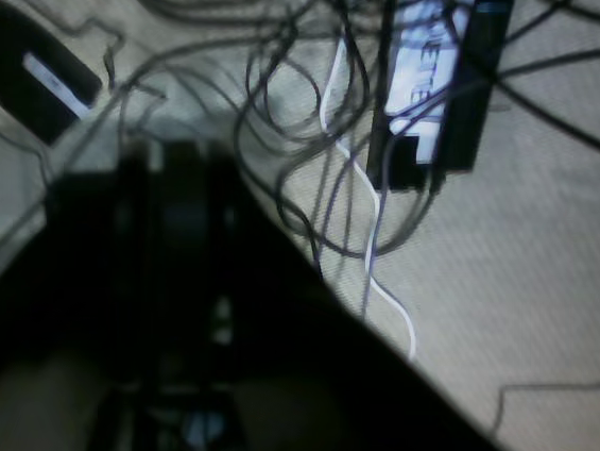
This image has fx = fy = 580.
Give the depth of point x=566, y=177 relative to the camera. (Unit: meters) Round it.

around 0.76 m

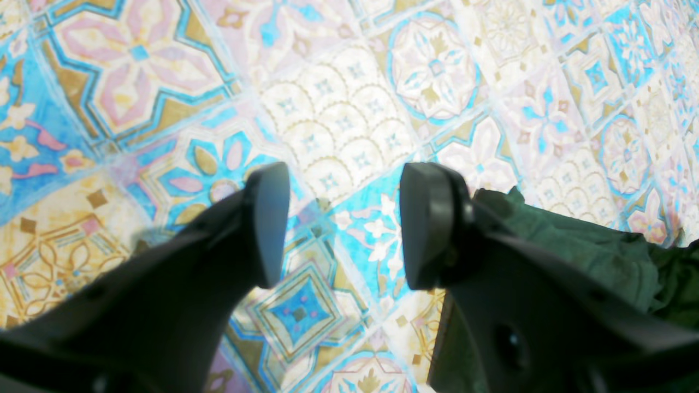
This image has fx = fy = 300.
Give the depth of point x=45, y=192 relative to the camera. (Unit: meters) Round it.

around 0.15 m

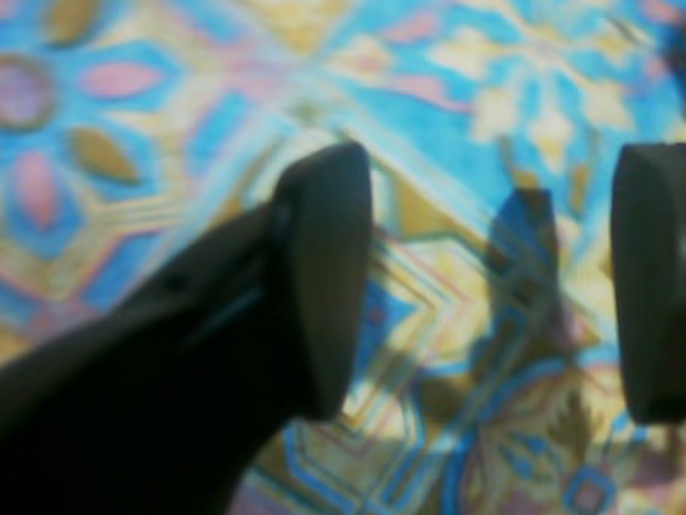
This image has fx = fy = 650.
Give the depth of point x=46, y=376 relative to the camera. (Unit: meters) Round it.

around 0.07 m

